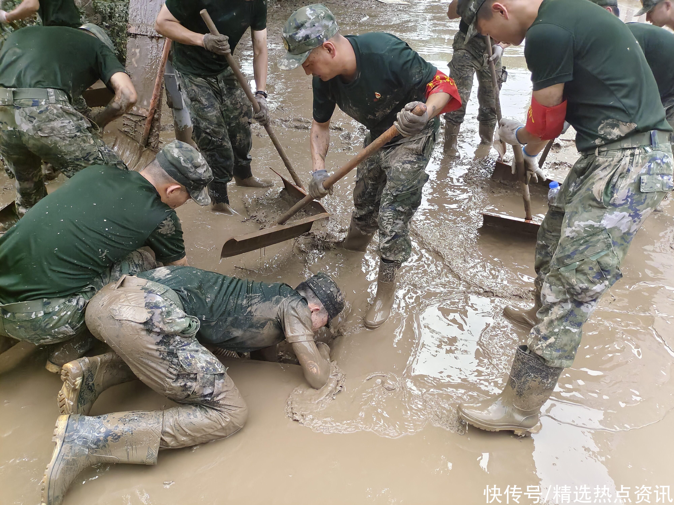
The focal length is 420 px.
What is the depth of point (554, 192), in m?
2.754
